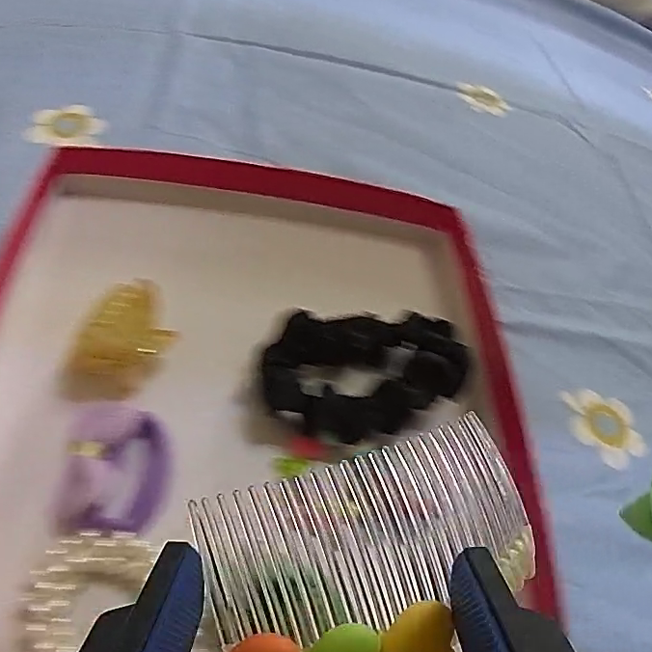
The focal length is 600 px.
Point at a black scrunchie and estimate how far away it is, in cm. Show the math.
Location: (362, 341)
Endpoints: (259, 375), (464, 380)
Size in the image = √((464 − 259)² + (380 − 375)²) = 205 px
Physical size ≈ 8.2 cm
Distance = focal length × physical size ÷ size in the image = 600 × 8.2 ÷ 205 = 24.0 cm
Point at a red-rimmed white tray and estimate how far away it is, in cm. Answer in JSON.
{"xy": [238, 245], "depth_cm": 28.0}
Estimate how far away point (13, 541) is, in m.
0.18
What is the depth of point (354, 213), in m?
0.30
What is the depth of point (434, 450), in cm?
15.2
